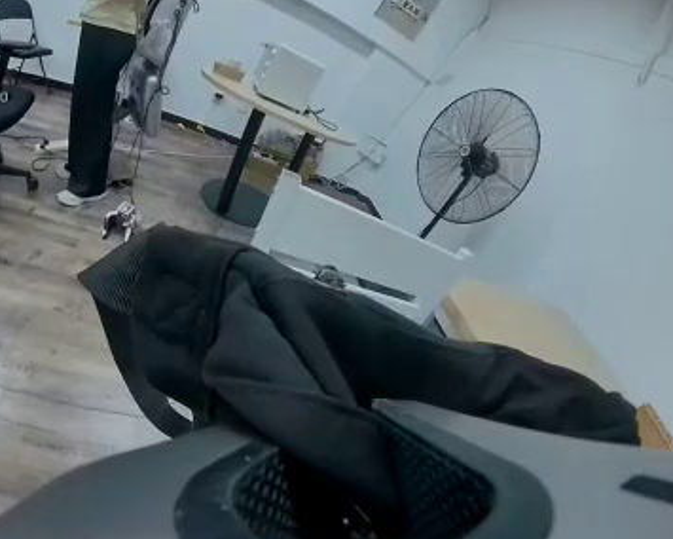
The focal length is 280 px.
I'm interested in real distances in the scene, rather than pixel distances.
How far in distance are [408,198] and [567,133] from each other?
141.9 centimetres

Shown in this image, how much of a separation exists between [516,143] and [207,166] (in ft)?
7.035

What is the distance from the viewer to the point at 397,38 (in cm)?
214.2

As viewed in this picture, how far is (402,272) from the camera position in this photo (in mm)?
474

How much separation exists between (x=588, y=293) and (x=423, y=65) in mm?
2455

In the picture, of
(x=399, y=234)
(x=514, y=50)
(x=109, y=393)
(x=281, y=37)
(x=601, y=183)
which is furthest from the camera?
(x=281, y=37)

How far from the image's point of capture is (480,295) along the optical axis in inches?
26.80

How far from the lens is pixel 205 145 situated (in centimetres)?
235.5

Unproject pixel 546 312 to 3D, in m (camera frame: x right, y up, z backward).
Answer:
(0.784, -0.167, -0.914)

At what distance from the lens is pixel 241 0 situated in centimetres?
181.3

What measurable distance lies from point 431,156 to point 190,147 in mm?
1968

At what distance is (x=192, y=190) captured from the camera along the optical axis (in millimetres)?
1769

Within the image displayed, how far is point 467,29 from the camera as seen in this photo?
208.8cm

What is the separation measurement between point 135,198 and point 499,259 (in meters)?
2.218

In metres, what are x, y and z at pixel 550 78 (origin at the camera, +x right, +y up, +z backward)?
(1.441, 1.293, -1.414)

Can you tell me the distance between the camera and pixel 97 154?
1142mm

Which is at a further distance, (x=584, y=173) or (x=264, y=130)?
(x=264, y=130)

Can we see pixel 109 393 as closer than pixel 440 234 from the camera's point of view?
Yes

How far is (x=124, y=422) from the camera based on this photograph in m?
0.715

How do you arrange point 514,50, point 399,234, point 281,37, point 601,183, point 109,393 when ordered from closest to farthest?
point 399,234
point 109,393
point 601,183
point 514,50
point 281,37

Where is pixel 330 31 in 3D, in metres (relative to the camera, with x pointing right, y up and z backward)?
(-0.078, 2.110, -2.087)

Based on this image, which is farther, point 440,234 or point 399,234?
point 440,234

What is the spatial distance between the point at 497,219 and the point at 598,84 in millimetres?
1087
